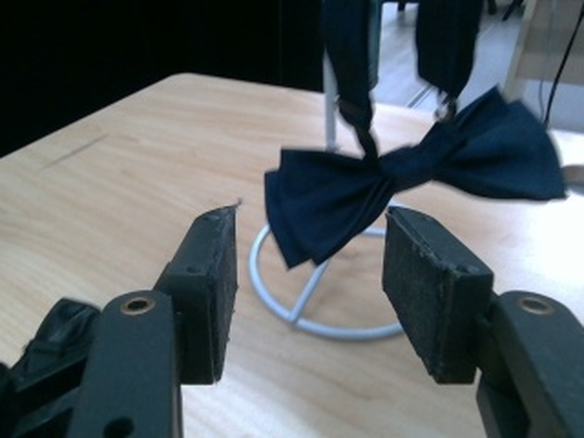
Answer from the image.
point <537, 212> camera depth - 30.3 centimetres.
viewer distance to point <72, 261> - 29.5 centimetres.
point <141, 300> range from camera - 6.9 centimetres.
point <137, 261> z-depth - 29.0 centimetres.
point <72, 261> → point <537, 212> length - 35.4 centimetres.
point <205, 292> depth from viewpoint - 7.2 centimetres.
point <535, 303> distance from lens - 7.0 centimetres.
point <163, 247> range from camera - 30.1 centimetres.
